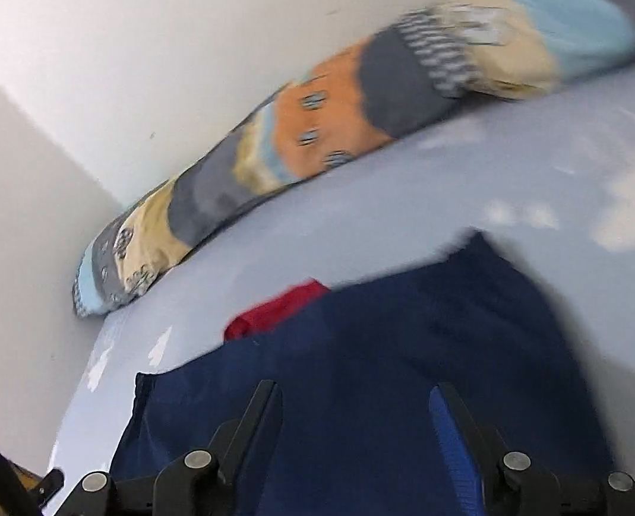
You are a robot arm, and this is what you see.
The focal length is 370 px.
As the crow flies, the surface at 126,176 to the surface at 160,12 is 668 mm.
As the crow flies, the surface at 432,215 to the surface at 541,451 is 270 mm.
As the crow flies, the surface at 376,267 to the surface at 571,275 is 201 mm.
